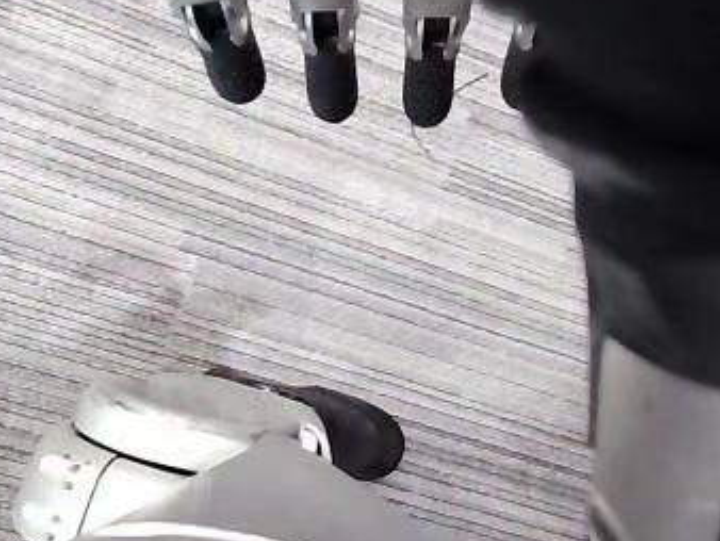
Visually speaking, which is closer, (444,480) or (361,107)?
(444,480)

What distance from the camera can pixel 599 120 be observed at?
64 mm

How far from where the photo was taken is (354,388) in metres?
0.568

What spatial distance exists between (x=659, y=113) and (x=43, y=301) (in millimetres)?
566

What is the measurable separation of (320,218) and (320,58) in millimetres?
404

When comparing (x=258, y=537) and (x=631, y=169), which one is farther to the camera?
(x=258, y=537)

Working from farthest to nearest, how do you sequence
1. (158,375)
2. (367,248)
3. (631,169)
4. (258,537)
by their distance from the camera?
(367,248)
(158,375)
(258,537)
(631,169)

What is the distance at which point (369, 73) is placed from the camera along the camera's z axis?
61.6 cm

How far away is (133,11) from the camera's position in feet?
1.937

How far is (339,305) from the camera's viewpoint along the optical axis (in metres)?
0.577

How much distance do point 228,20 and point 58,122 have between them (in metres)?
0.475

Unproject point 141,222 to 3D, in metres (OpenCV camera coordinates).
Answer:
(-0.185, -0.041, 0.566)

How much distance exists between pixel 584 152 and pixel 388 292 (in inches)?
20.45

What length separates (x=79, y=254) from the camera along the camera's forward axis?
21.87 inches

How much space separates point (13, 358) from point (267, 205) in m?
0.237

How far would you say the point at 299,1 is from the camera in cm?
15.9

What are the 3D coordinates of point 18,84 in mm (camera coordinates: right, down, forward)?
(-288, -159, 567)

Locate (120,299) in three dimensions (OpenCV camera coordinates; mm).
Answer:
(-199, 24, 555)

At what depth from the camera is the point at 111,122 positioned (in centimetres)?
57.5

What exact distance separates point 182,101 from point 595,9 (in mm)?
572

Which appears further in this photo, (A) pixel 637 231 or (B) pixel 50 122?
(B) pixel 50 122

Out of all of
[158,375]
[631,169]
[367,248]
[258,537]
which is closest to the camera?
[631,169]

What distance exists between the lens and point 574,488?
0.580 m
